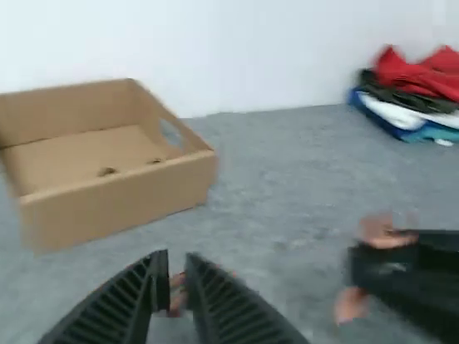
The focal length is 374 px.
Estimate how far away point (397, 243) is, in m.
0.18
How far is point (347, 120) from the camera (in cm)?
63.2
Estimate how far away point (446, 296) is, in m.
0.15
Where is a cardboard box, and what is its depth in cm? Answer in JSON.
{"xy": [106, 203], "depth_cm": 33.2}
